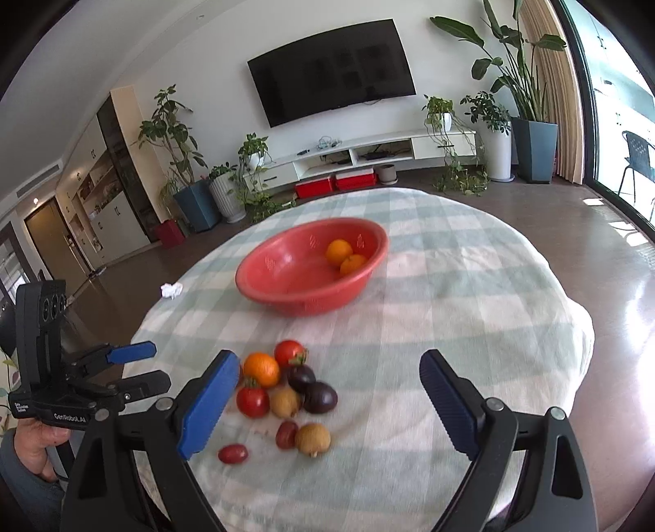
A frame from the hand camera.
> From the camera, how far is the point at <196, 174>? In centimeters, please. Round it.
236 cm
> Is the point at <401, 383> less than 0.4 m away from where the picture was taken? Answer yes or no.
yes
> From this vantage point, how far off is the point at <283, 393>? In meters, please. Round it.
0.20 m
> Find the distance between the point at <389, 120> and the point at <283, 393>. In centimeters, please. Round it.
229 cm
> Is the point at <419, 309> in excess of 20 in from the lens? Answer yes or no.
no
